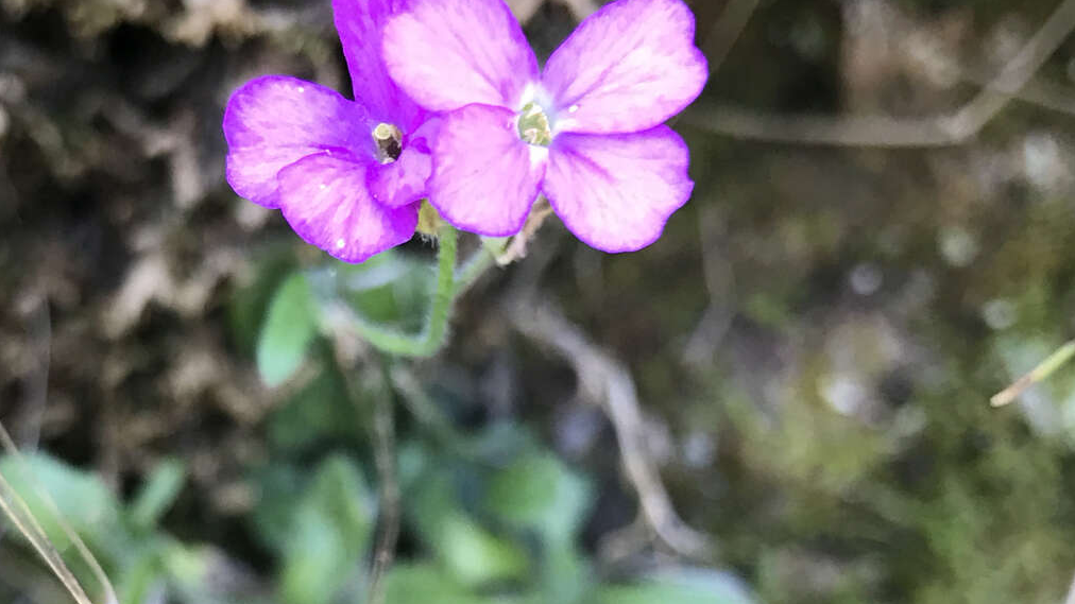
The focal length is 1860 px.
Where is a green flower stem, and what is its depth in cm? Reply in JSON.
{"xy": [434, 307], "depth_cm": 11.4}
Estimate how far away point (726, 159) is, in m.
0.17
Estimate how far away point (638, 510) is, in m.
0.17
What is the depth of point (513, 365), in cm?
17.5
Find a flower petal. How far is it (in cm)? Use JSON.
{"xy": [626, 65], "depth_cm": 10.8}
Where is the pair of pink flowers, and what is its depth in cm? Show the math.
Location: (474, 119)
Edge pixels: (226, 141), (700, 89)
Apparent size = √((700 − 226)² + (141 − 89)²) = 477 px
Real size ≈ 2.7 cm
Depth = focal length × real size / apparent size = 1860 × 2.7 / 477 = 10.5 cm
